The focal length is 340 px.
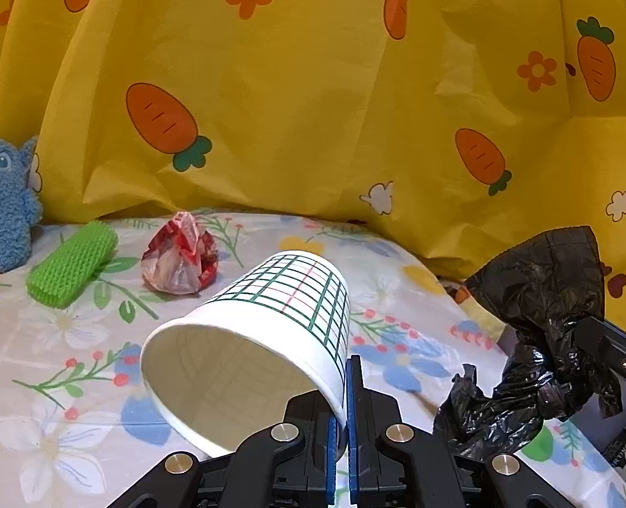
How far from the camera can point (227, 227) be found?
18.51 inches

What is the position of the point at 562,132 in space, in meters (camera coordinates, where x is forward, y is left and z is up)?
(0.542, -0.515, 0.274)

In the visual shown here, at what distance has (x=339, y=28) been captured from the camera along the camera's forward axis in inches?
14.29

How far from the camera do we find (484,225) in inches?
25.81

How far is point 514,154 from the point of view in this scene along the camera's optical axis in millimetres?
574

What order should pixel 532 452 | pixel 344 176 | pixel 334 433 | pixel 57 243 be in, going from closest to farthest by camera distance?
pixel 334 433
pixel 532 452
pixel 57 243
pixel 344 176

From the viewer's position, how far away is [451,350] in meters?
0.345

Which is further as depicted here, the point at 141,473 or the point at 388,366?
the point at 388,366

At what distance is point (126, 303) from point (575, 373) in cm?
38.0

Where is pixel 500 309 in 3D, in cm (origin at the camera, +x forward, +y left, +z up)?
(18.7, -11.7, -3.4)

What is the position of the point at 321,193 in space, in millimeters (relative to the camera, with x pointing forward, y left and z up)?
(506, -12, 92)

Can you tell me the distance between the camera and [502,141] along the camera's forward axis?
560 millimetres

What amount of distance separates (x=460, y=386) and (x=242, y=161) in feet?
1.397

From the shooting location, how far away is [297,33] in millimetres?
378

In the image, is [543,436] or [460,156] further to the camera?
[460,156]

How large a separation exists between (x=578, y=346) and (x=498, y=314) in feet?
0.193

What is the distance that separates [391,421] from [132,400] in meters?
0.218

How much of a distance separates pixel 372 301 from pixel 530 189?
0.482 meters

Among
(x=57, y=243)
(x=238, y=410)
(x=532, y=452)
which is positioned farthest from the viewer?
(x=57, y=243)

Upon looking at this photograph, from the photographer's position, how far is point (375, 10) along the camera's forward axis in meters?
0.344

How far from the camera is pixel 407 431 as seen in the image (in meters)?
0.070

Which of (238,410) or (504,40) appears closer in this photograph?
(238,410)

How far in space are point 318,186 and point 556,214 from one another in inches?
19.53
